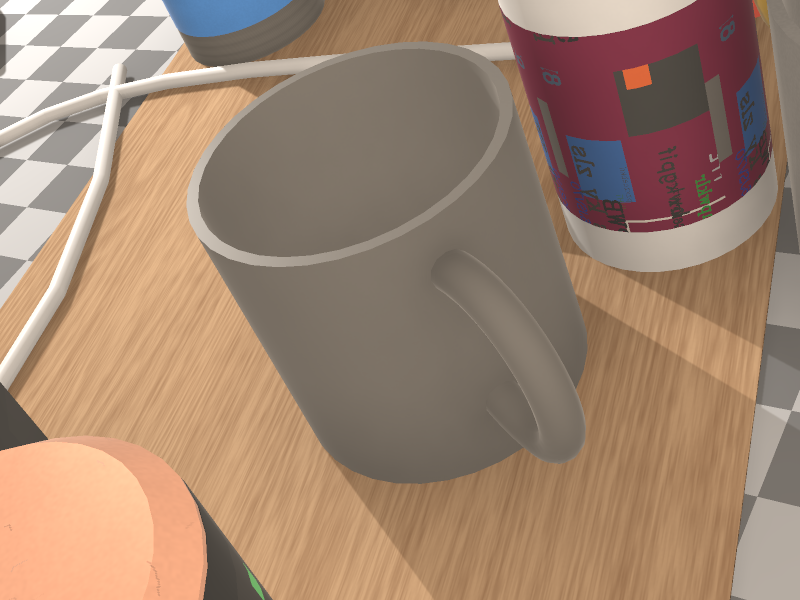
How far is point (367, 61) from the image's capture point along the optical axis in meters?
0.298

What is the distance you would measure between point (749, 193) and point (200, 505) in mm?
213

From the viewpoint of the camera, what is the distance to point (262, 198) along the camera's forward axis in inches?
12.03

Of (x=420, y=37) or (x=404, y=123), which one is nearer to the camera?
(x=404, y=123)

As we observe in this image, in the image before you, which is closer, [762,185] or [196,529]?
[196,529]

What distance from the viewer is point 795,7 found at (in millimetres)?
274

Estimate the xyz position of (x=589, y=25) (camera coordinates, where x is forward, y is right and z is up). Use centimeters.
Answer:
(26.8, 4.3, 6.3)

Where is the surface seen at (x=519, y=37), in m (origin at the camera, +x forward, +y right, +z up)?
(0.286, 0.029, 0.064)

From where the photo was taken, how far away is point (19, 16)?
59.3 centimetres

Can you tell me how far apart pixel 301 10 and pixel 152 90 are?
2.76 inches

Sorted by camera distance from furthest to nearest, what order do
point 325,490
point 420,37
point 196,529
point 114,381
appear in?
point 420,37
point 114,381
point 325,490
point 196,529

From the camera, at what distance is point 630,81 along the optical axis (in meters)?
0.276

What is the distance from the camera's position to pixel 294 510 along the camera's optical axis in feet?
0.989

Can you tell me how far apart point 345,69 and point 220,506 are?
0.120 m

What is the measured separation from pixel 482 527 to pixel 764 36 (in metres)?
0.198

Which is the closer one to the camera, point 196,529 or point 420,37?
point 196,529

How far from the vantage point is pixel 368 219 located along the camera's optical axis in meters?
0.331

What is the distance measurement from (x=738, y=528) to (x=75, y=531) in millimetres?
169

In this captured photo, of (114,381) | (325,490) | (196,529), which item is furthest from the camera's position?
(114,381)

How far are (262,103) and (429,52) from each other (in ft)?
0.146

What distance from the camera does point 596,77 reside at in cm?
27.8

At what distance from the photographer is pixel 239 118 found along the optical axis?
0.294 metres

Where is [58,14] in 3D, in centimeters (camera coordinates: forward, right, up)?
(57.8, -16.9, 14.1)
